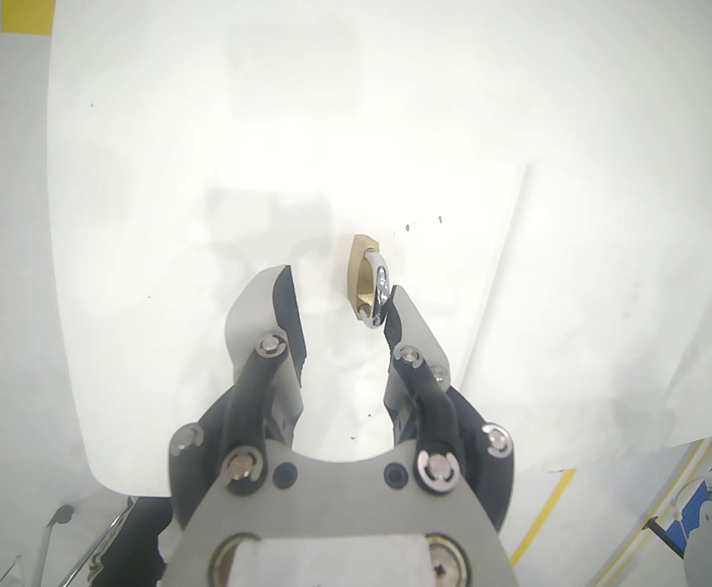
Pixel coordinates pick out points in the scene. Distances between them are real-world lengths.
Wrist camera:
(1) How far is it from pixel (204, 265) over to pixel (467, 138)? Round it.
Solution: 18 cm
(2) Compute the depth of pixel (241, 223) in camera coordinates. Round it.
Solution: 15 cm
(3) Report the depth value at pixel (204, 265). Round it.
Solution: 16 cm
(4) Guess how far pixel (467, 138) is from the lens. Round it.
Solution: 16 cm
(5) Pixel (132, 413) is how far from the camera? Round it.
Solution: 18 cm
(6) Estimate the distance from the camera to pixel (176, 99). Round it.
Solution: 13 cm
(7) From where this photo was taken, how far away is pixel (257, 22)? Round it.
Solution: 12 cm
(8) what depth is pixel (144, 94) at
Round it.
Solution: 13 cm
